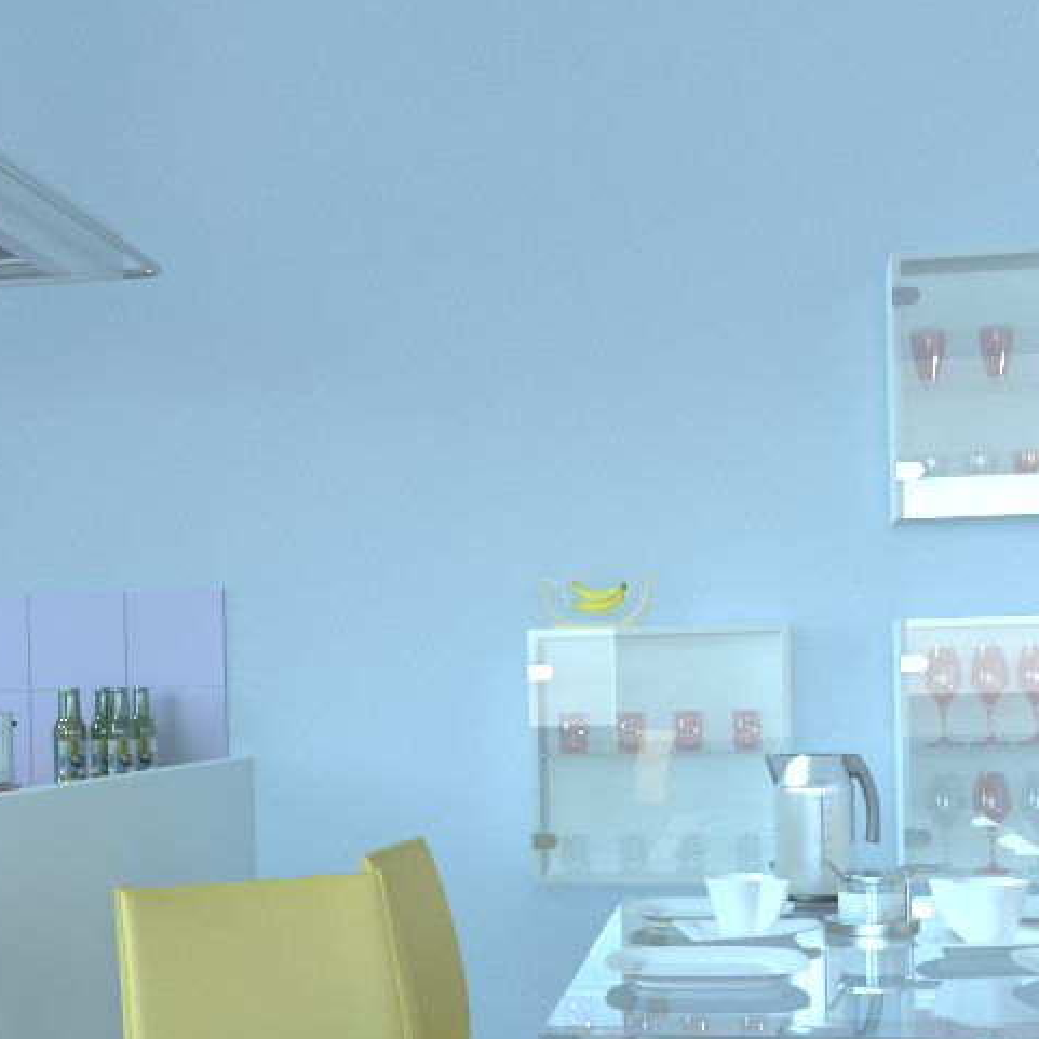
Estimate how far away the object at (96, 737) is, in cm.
353.4
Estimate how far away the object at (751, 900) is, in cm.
243.2
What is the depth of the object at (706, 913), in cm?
266.4
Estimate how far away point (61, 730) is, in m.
3.470
